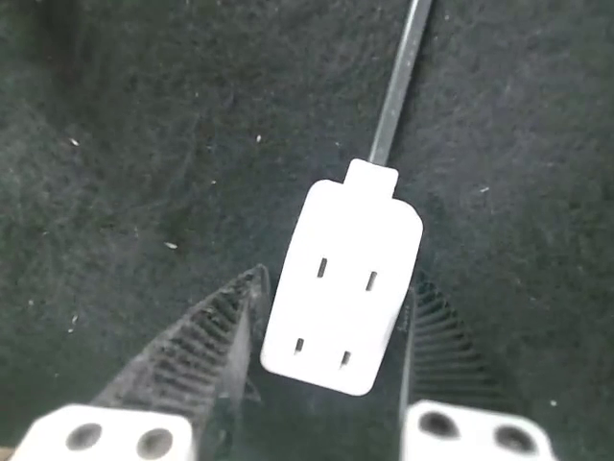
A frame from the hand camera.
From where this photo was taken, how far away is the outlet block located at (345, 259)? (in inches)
The depth is 4.0 in.
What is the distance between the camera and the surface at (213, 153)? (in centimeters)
Roughly 11.5 cm.
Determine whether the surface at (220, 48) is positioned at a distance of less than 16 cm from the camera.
Yes
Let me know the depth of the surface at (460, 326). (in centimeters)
The surface at (460, 326) sits about 10.0 cm away.
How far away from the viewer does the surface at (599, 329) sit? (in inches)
The surface at (599, 329) sits about 4.6 in away.
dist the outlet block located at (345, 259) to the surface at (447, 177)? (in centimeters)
It's about 3.4 cm.
